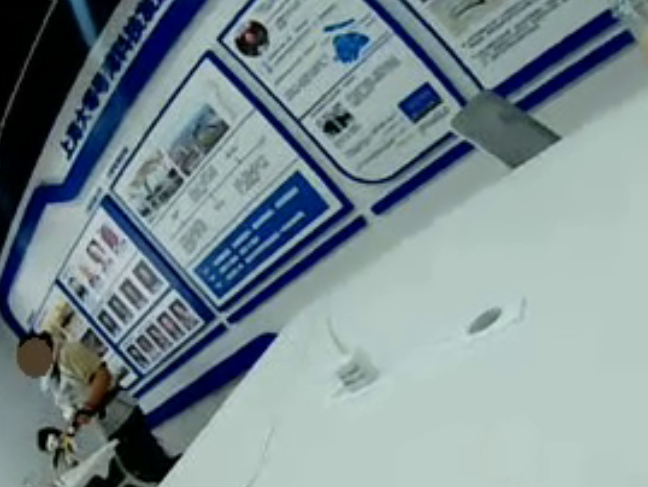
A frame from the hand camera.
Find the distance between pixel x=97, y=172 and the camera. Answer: Approximately 301.4 cm
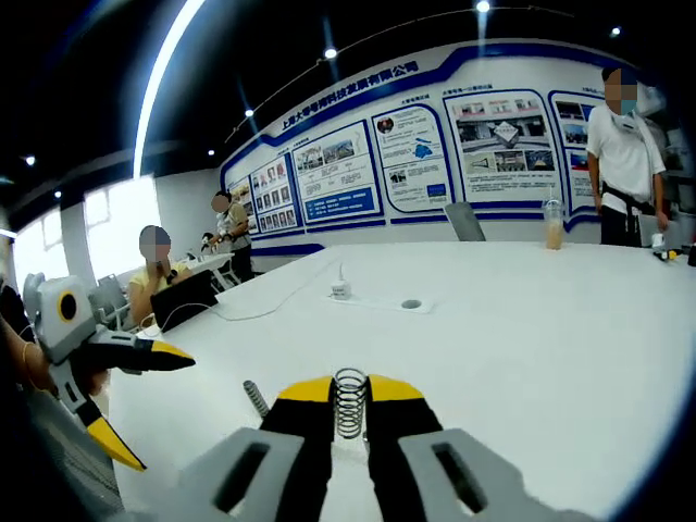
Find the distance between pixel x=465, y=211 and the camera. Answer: Approximately 115.7 cm
